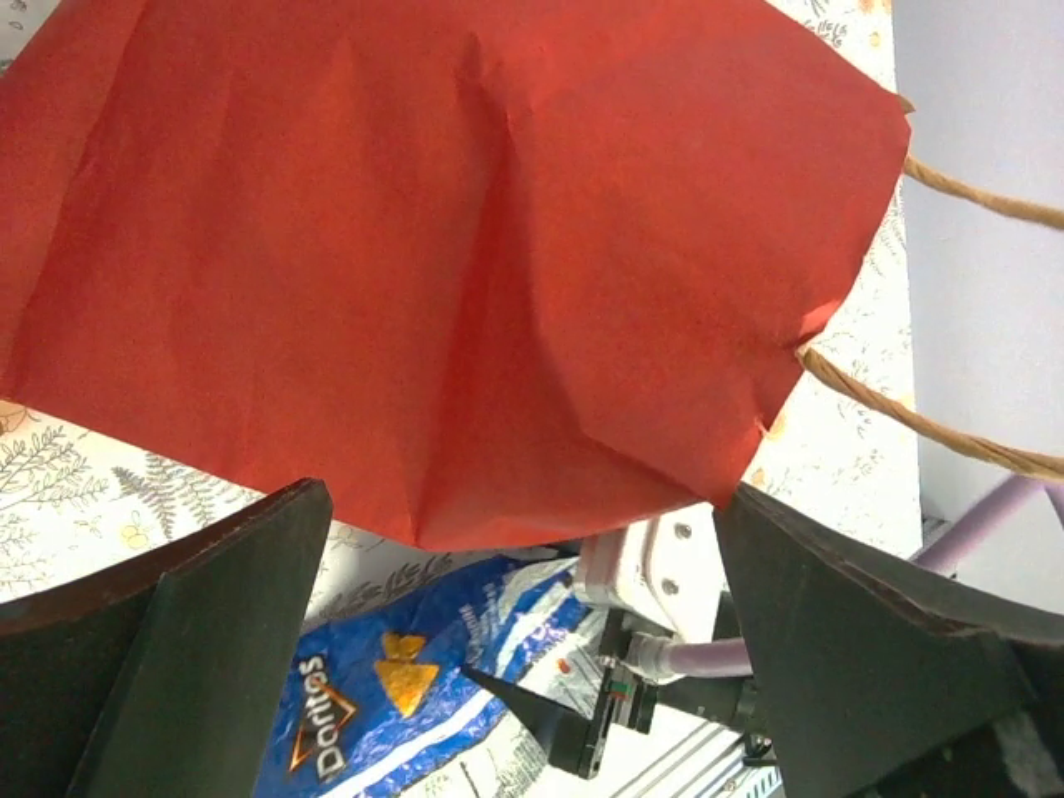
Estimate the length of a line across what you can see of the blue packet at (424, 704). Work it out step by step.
Physical size ≈ 9.5 cm
Endpoints: (384, 607), (448, 762)
Size in pixels = √((448 − 384)² + (762 − 607)²) = 168 px
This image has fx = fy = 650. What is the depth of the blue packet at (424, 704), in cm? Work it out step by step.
Depth = focal length × physical size ÷ size in pixels = 650 × 9.5 ÷ 168 = 36.8 cm
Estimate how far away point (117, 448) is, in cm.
31.3
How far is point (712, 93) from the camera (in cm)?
16.1
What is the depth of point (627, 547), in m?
0.21
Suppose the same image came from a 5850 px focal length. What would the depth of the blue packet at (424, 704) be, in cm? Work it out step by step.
Depth = focal length × physical size ÷ size in pixels = 5850 × 9.5 ÷ 168 = 330.8 cm
